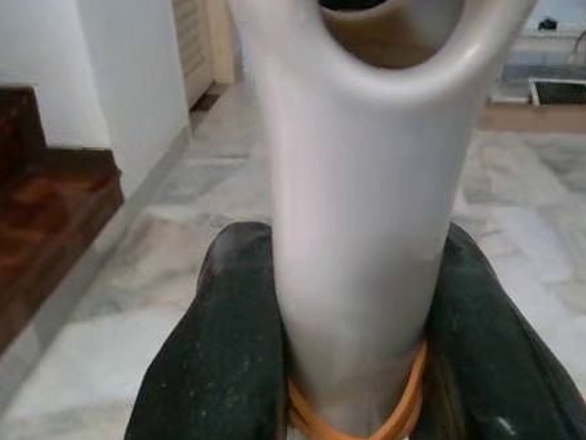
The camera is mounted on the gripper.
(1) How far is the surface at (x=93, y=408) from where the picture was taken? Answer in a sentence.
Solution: The distance between the lens and the surface at (x=93, y=408) is 100.3 cm.
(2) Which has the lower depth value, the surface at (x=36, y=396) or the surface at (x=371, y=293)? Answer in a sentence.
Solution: Between the surface at (x=371, y=293) and the surface at (x=36, y=396), the nearer to the camera turns out to be the surface at (x=371, y=293).
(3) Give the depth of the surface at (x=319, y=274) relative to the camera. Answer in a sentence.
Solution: The photo places the surface at (x=319, y=274) at a depth of 6.3 cm.
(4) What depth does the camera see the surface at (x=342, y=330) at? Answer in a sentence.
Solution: In camera coordinates, the surface at (x=342, y=330) has a depth of 6.6 cm.
